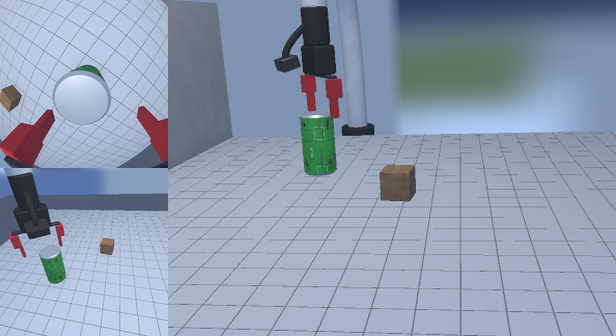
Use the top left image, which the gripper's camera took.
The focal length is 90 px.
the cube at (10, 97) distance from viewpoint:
0.202 m.
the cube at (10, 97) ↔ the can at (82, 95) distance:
0.234 m.
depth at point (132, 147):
0.265 m.
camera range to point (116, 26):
0.175 m.
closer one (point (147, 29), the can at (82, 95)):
The can at (82, 95).
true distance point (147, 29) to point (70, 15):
0.194 m.
